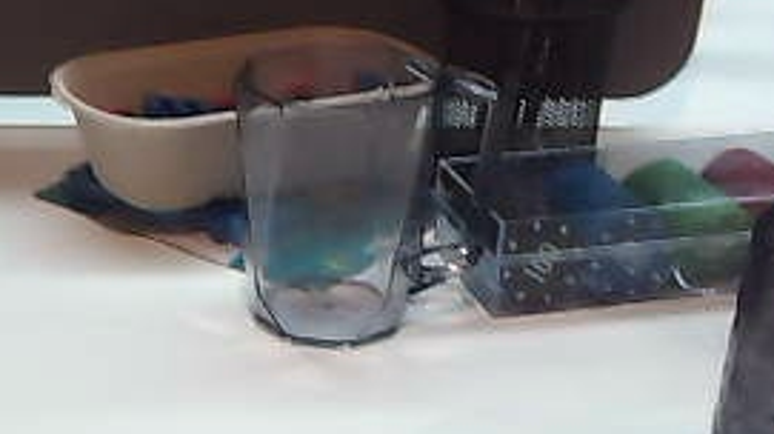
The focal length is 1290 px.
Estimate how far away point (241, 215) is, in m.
0.604
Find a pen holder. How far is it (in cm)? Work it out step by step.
Location: (524, 35)
Endpoints: (446, 59), (606, 59)
Span in pixels = 606 - 446 = 160 px
Actual span ≈ 7.6 cm
Depth = focal length * actual span / span in pixels = 1290 * 7.6 / 160 = 61.3 cm
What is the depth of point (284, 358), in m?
0.512
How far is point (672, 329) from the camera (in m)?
0.534
